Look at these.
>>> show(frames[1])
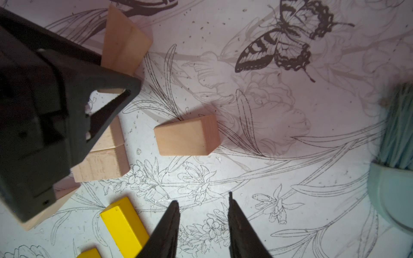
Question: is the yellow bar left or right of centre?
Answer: left

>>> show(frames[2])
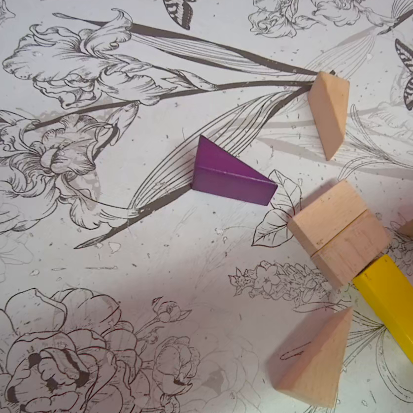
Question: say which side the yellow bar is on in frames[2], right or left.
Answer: right

